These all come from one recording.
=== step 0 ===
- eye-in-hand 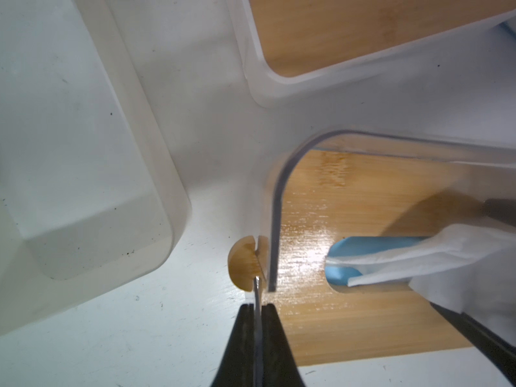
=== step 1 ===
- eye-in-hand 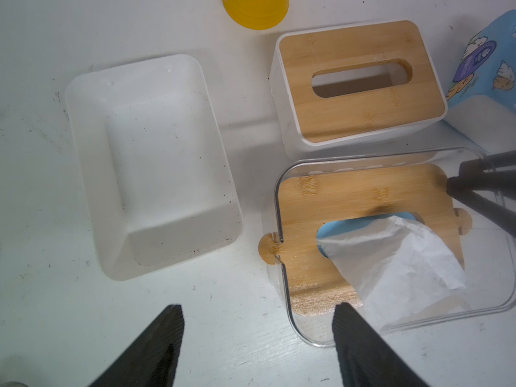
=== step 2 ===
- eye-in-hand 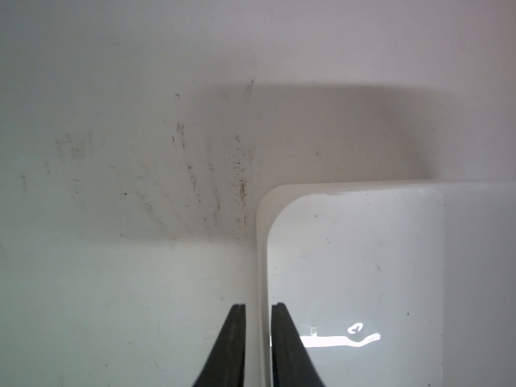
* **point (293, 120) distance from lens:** 13.2 cm
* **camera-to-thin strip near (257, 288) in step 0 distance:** 10.3 cm
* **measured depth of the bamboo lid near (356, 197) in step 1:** 19.1 cm
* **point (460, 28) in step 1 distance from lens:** 32.8 cm
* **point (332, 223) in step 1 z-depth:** 18.9 cm
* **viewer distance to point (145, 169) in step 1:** 25.0 cm
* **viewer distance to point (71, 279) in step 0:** 17.2 cm
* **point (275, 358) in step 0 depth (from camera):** 6.5 cm
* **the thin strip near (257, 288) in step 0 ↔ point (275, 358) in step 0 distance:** 3.9 cm
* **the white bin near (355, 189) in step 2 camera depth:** 13.5 cm
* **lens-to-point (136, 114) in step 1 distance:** 25.8 cm
